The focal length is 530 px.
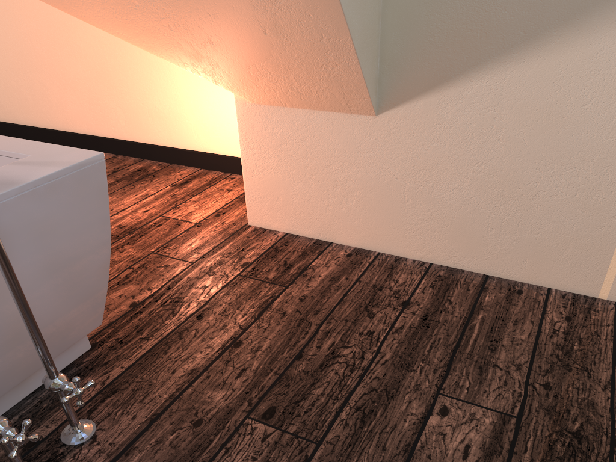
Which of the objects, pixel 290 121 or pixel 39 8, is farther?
pixel 39 8

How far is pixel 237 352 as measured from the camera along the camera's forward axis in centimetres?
164

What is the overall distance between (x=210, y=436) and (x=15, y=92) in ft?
10.2

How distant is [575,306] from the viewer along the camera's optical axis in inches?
70.7

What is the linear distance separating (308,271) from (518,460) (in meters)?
1.00

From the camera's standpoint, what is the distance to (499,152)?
172cm

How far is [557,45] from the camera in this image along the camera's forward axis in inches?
59.2

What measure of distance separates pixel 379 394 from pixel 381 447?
0.18 m

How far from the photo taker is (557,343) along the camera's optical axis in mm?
1636

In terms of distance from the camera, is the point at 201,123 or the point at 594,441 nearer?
the point at 594,441

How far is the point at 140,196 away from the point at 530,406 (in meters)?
2.07

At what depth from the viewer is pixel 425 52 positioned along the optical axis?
1.68m

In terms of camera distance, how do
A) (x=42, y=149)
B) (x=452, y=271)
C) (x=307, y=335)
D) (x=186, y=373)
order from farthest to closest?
(x=452, y=271) → (x=307, y=335) → (x=186, y=373) → (x=42, y=149)

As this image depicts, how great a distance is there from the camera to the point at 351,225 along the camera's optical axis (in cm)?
214

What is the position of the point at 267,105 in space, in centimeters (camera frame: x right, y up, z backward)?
(-15, 56, -203)

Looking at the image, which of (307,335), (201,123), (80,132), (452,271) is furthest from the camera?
(80,132)

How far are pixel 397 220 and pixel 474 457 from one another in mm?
966

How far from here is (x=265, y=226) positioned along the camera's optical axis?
236 cm

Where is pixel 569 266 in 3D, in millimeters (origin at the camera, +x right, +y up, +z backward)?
(891, -49, -1818)

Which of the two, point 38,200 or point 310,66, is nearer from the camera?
point 38,200

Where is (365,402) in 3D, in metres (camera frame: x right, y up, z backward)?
(0.16, -0.41, -1.45)

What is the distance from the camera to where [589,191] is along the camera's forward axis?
1658mm

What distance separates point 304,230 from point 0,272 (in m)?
1.31
